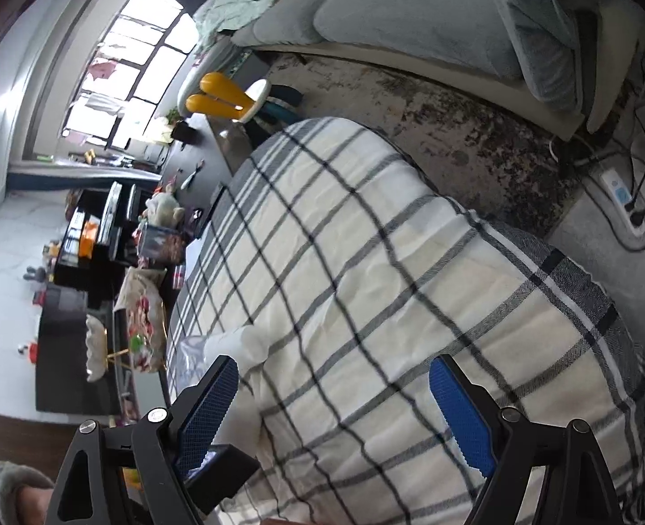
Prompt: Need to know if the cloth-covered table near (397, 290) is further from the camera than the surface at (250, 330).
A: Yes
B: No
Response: B

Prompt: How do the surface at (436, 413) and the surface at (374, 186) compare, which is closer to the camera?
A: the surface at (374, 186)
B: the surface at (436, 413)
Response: B

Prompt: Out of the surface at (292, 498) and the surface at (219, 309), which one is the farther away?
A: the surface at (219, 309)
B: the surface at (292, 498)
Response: A

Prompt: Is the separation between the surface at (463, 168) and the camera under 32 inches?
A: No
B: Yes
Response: B

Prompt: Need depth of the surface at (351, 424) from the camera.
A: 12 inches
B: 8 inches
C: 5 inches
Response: B

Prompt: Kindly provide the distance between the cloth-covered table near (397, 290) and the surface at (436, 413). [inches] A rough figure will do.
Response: 4 inches.

